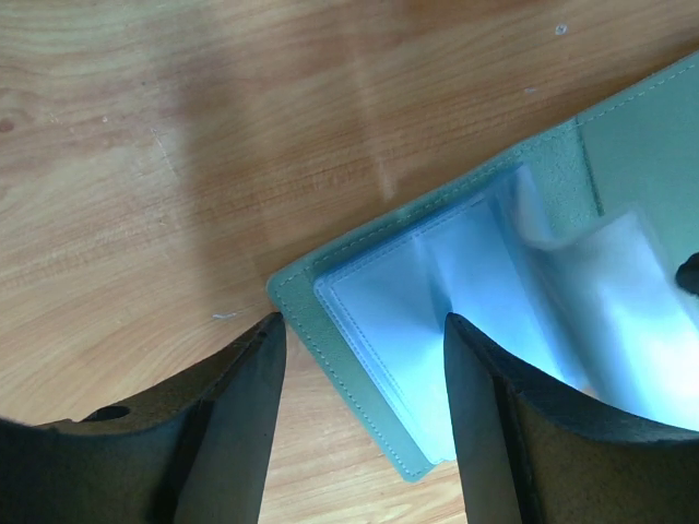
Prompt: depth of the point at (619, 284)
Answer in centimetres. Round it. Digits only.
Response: 14

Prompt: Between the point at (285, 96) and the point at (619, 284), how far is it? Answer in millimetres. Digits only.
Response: 111

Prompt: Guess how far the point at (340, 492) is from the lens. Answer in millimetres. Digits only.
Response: 192

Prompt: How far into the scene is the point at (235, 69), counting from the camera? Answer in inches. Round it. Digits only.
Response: 5

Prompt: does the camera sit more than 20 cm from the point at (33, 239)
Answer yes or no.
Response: no

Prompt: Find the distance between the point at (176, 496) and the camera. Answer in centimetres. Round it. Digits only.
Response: 6

